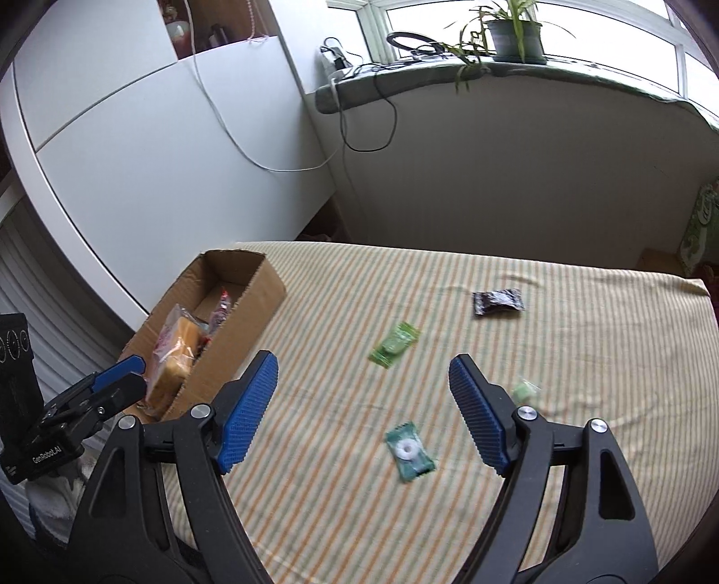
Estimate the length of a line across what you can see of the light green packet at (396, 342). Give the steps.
Physical span ≈ 5.2 cm
Edge pixels: (376, 364), (412, 326)
Span in the image = √((412 − 376)² + (364 − 326)²) = 52 px
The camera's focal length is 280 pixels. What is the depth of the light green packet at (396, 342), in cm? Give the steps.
Distance from the camera = focal length × physical span / span in the image = 280 × 5.2 / 52 = 28.0 cm
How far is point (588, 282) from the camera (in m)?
0.233
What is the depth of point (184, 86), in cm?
34.0
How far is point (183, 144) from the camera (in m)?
0.381
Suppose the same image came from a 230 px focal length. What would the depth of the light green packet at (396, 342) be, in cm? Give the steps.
Distance from the camera = focal length × physical span / span in the image = 230 × 5.2 / 52 = 23.0 cm
